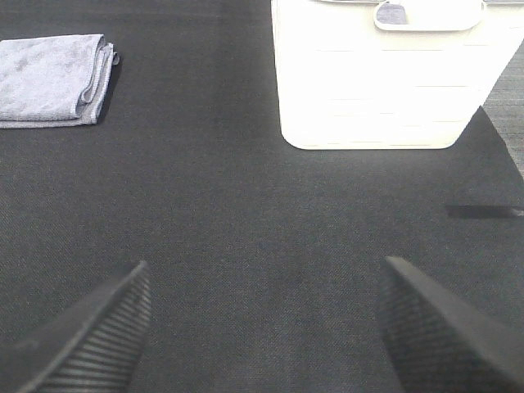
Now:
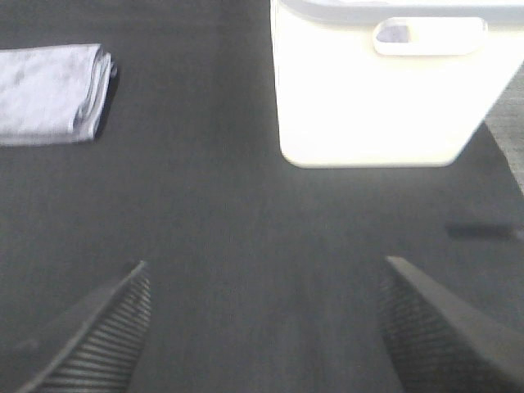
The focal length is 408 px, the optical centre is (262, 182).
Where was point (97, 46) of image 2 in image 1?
[100, 36]
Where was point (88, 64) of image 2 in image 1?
[91, 52]
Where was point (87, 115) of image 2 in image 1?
[89, 100]
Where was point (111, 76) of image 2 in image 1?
[114, 64]
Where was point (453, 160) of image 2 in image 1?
[452, 143]
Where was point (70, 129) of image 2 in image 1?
[72, 113]
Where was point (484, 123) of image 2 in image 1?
[482, 109]
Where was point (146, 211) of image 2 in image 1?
[148, 191]
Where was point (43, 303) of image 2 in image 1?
[45, 278]
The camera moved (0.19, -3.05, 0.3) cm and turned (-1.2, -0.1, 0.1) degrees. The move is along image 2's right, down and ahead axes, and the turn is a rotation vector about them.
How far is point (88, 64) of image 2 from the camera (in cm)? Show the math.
Same point in image 1: (91, 52)
Lens distortion: small
Corrected for the turn = (91, 52) rotated by (1.2, 0.1, -0.1) degrees = (90, 43)
Disparity in y = 43 − 64 = -21 px
Pixels from centre = 43 − 182 = -139 px
Depth = (focal length × move down − pixels from centre × move ahead) / disparity = (408 × (-3.05) − (-139) × 0.3) / (-21) = (-1244.4 − (-41.7)) / (-21) = -1202.7 / (-21) = 57.3 cm
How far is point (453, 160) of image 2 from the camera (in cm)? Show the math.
Same point in image 1: (452, 143)
Lens distortion: small
Corrected for the turn = (452, 143) rotated by (1.2, 0.1, -0.1) degrees = (453, 134)
Disparity in y = 134 − 160 = -26 px
Pixels from centre = 134 − 182 = -48 px
Depth = (focal length × move down − pixels from centre × move ahead) / disparity = (408 × (-3.05) − (-48) × 0.3) / (-26) = (-1244.4 − (-14.4)) / (-26) = -1230 / (-26) = 47.3 cm
